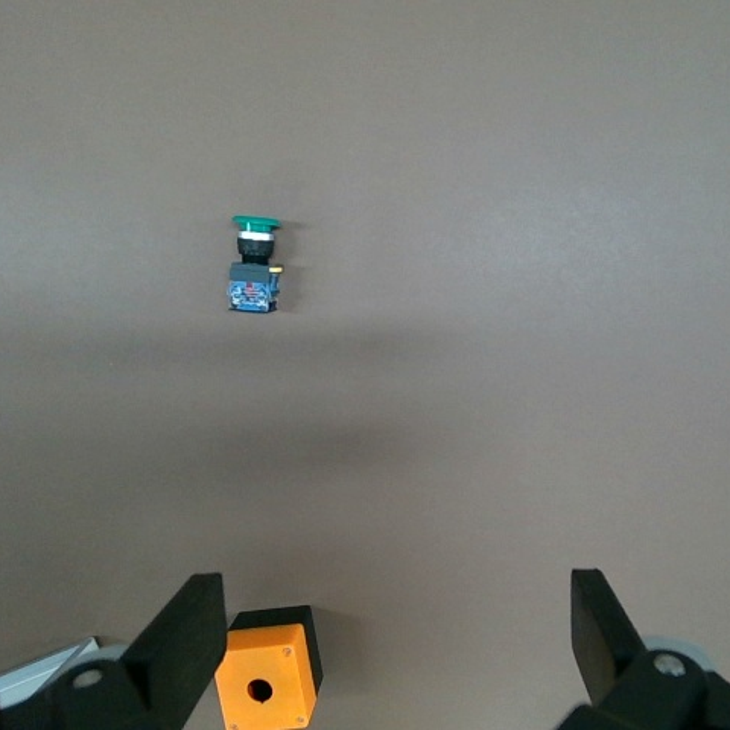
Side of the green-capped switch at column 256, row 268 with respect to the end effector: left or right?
left

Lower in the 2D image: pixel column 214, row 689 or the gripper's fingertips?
pixel column 214, row 689

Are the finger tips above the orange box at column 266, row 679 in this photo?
yes

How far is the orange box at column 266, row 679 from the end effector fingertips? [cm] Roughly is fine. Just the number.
41

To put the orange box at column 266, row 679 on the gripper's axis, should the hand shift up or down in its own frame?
down

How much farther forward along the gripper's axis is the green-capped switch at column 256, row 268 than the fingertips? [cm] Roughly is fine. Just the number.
33

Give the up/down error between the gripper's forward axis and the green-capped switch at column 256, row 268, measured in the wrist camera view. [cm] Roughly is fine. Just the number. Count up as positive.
+10

